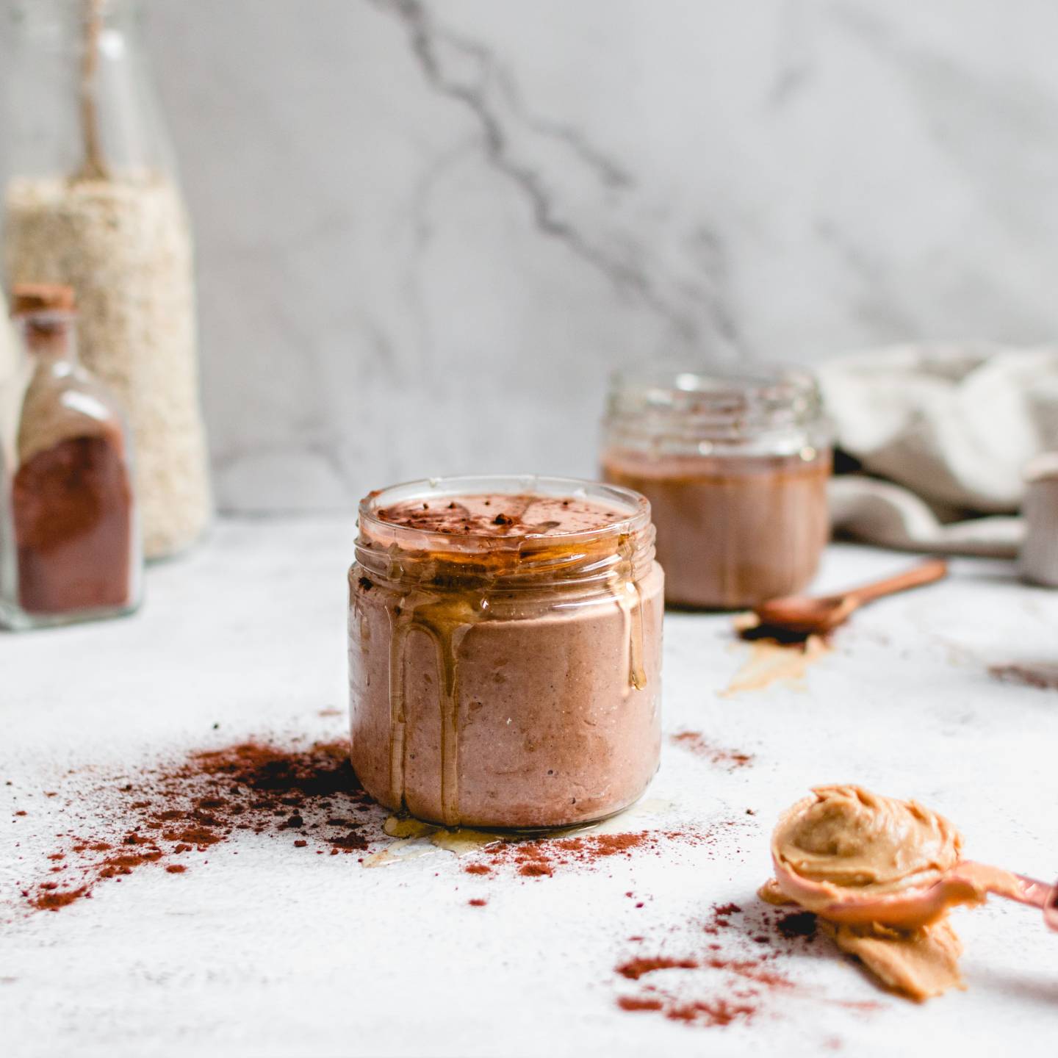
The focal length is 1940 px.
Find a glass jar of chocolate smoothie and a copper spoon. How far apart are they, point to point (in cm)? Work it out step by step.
Glass jar of chocolate smoothie: at (505, 651), depth ≈ 52.0 cm
Copper spoon: at (840, 603), depth ≈ 73.7 cm
Difference in the image plane ≈ 12.5 cm
Depth difference = 73.7 - 52.0 = 21.7 cm
Straight-line distance = √(difference in the image plane² + depth difference²) = √(12.5² + 21.7²) = 25.0 cm
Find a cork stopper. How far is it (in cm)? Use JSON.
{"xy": [41, 298], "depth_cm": 70.0}
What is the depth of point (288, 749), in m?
0.602
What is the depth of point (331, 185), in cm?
88.8
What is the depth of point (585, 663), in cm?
52.7
